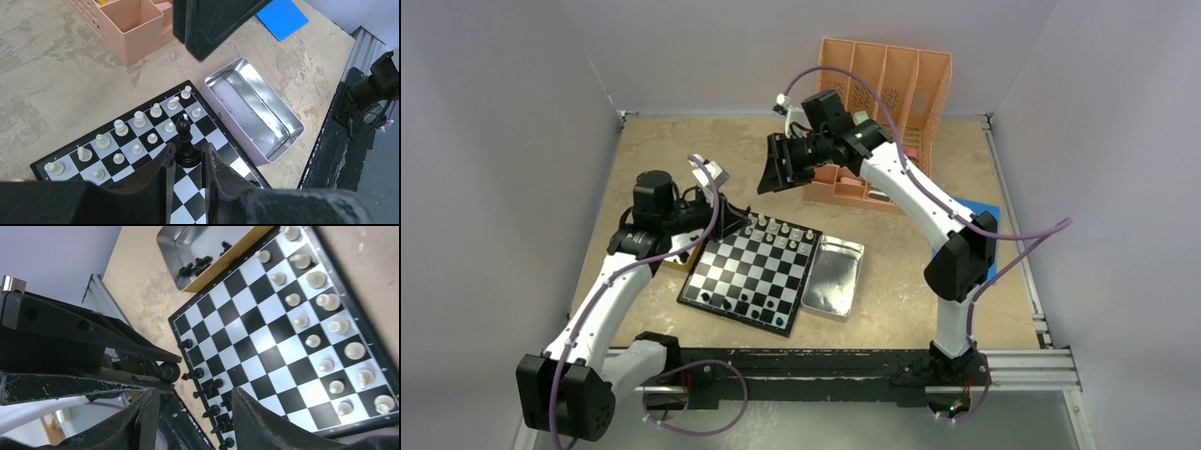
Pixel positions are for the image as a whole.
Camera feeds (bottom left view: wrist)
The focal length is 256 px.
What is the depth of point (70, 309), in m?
0.189
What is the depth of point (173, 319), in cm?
47.6
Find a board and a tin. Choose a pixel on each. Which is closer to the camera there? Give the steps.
Board: pixel (264, 339), depth ~ 36.4 cm
Tin: pixel (196, 243), depth ~ 43.5 cm
Comparison: 36.4 < 43.5
Closer: board
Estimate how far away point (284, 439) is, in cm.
7.2
